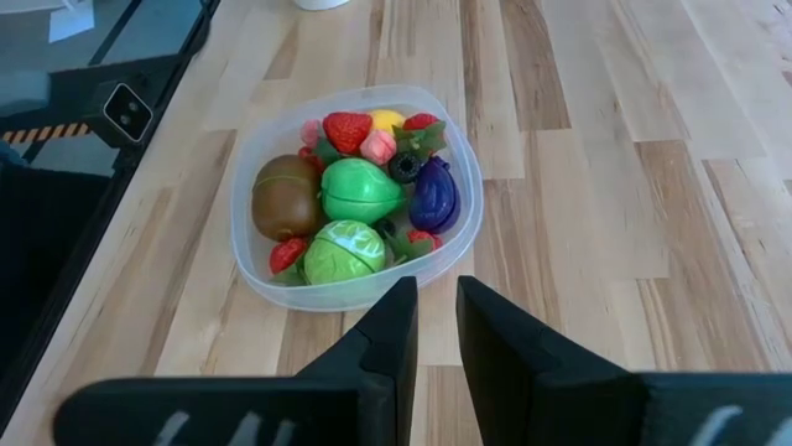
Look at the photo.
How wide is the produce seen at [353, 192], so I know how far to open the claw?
5.8 cm
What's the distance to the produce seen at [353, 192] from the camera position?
27.1 cm
